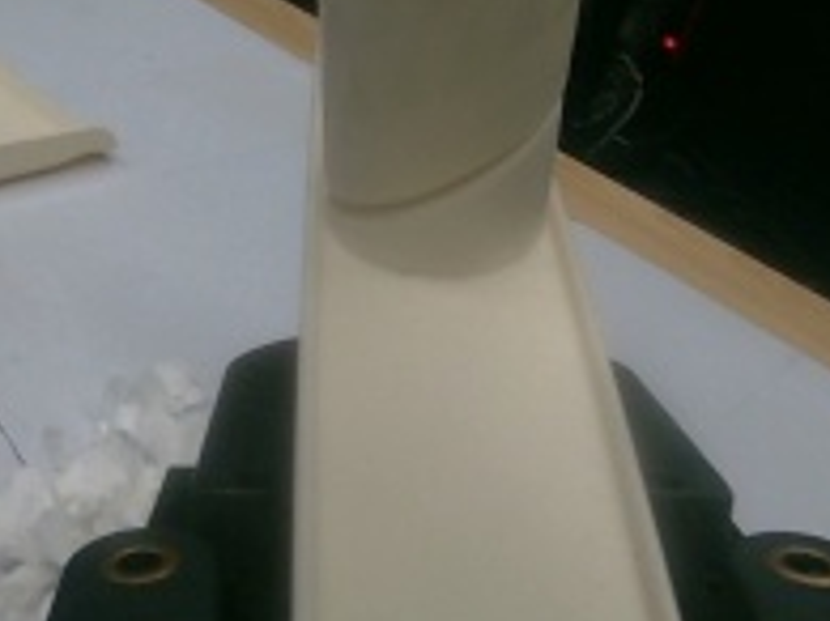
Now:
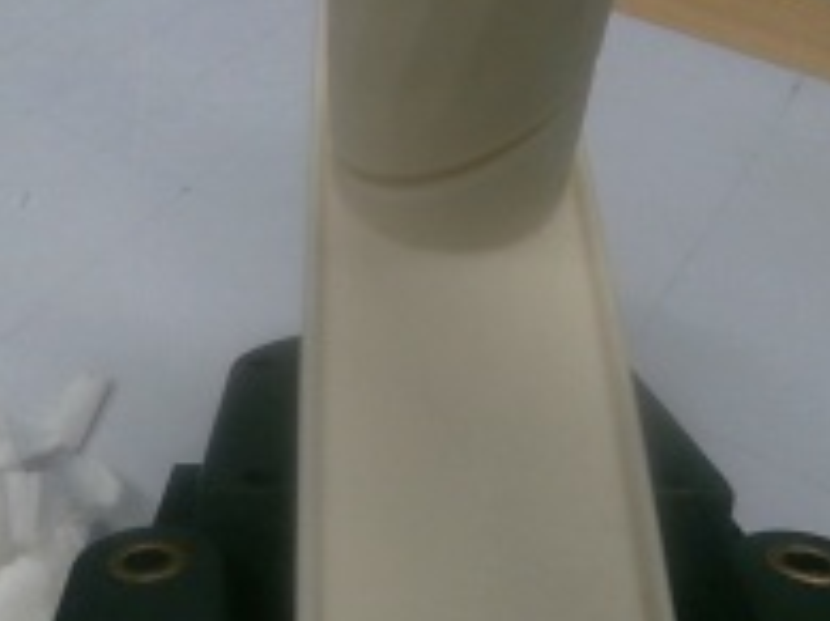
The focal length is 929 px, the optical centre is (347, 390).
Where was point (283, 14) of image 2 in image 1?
hidden
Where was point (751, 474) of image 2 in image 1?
hidden
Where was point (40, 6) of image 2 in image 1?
[267, 173]
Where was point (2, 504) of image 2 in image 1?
hidden
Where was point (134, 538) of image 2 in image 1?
on the gripper
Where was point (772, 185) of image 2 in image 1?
[759, 418]
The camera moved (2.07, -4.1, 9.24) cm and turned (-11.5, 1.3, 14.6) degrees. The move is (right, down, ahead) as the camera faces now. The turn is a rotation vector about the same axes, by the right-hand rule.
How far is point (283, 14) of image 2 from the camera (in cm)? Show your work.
In image 1: hidden, so can't triangulate
Estimated depth ~ 30.1 cm
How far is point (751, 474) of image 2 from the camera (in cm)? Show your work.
In image 1: hidden, so can't triangulate
Estimated depth ~ 19.1 cm
